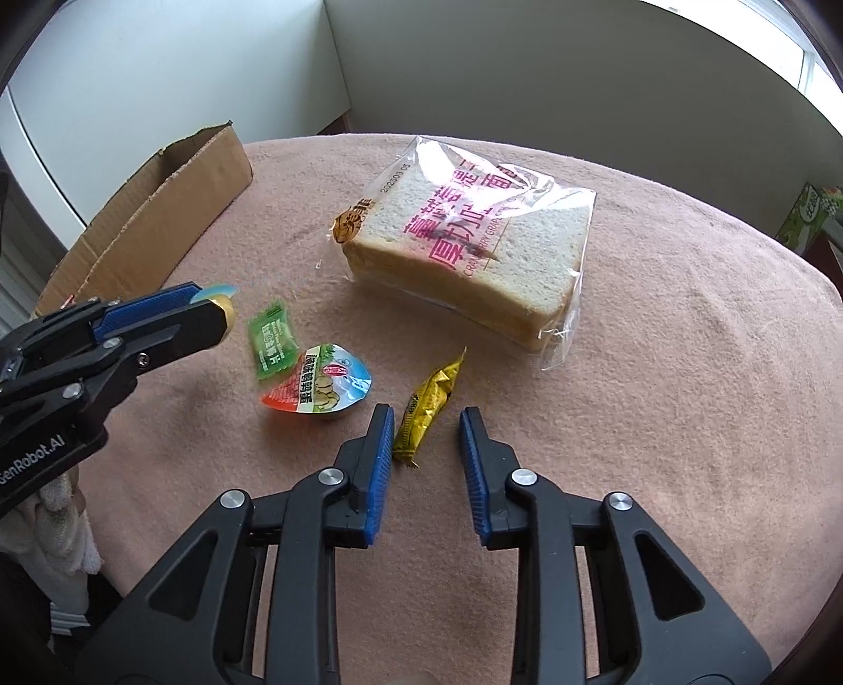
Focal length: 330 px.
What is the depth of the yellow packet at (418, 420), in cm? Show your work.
Real size ~ 4.2 cm
Edge pixels: (400, 461), (444, 366)
Size in the image = sqrt((444 - 400)**2 + (461 - 366)**2) = 105 px
Depth = focal length * real size / size in the image = 330 * 4.2 / 105 = 13.2 cm
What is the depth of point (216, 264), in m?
0.198
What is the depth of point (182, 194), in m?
0.186
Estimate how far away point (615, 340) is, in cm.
13.5
